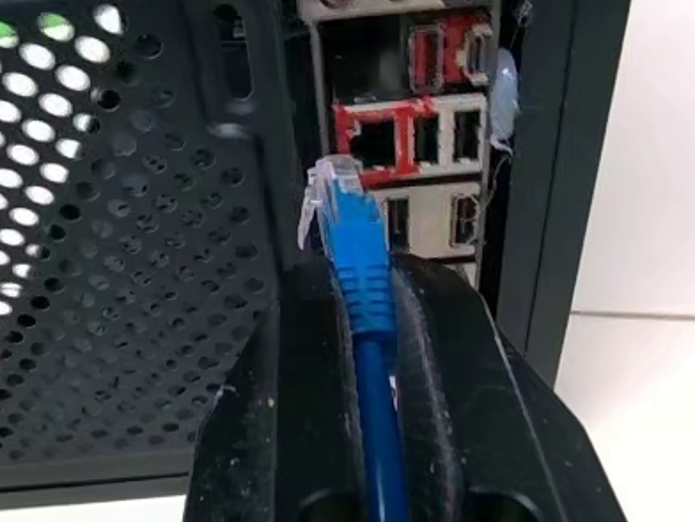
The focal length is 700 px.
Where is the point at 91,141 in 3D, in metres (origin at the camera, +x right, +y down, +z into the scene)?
(-0.051, -0.024, 0.135)

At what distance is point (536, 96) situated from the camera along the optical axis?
142mm

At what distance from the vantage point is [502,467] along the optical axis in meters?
0.06

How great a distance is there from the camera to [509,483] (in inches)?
2.41

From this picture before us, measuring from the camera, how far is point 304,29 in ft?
0.42

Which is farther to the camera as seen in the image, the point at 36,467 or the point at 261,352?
the point at 36,467

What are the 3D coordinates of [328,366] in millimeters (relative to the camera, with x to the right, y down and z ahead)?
(-2, 10, 69)

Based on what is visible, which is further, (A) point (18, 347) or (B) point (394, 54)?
(A) point (18, 347)

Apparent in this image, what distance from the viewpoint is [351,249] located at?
89 mm

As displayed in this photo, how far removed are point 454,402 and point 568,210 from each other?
0.11 m

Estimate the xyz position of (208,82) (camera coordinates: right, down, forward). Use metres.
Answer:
(-0.027, -0.034, 0.130)

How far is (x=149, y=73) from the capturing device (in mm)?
127

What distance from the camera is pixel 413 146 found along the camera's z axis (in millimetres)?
149

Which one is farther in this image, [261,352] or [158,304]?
[158,304]

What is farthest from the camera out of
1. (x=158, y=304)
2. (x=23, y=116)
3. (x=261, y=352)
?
(x=158, y=304)

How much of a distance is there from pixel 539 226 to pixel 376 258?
0.09m

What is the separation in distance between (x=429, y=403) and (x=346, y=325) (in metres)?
0.01

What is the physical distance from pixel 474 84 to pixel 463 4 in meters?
0.02

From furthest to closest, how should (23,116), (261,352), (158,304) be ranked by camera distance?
(158,304) > (23,116) > (261,352)

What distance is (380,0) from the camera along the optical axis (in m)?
0.13

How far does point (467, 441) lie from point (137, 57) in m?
0.09

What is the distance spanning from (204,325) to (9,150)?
64 millimetres

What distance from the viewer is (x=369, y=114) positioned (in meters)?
0.14
